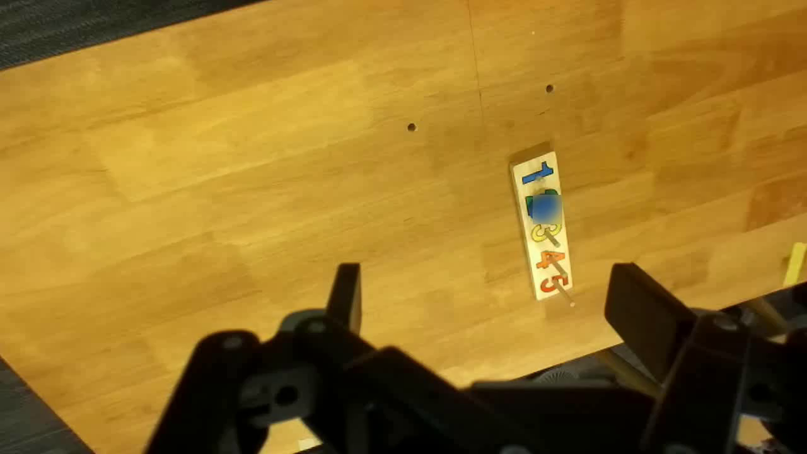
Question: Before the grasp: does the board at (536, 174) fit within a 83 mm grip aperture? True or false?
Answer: True

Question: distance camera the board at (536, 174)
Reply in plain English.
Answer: The distance between the lens and the board at (536, 174) is 559 mm.

